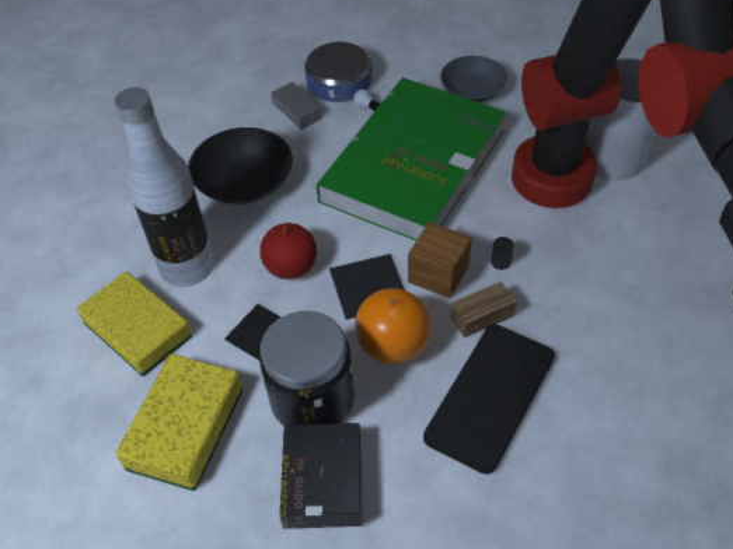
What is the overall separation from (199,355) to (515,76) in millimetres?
550

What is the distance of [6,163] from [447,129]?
0.53m

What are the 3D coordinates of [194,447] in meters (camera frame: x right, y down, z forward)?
(-0.152, 0.153, 0.753)

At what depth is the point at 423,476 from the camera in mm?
764

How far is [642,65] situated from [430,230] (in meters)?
0.28

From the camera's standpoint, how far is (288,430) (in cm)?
76.4

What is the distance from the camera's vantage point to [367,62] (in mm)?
1072

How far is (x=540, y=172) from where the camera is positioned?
0.94 meters

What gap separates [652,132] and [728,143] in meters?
0.34

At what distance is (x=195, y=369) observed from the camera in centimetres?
80.3

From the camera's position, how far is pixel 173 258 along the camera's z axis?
0.87 metres

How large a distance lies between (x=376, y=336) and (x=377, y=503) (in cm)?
15.1

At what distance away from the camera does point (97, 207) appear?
98.2cm

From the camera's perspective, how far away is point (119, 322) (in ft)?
2.78

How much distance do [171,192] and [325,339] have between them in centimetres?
20.7

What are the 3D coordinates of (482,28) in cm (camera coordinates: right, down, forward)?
(15.8, -33.5, 116.3)

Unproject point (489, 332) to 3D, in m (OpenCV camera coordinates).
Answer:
(0.123, 0.058, 0.847)

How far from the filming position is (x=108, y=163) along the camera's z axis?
1027mm
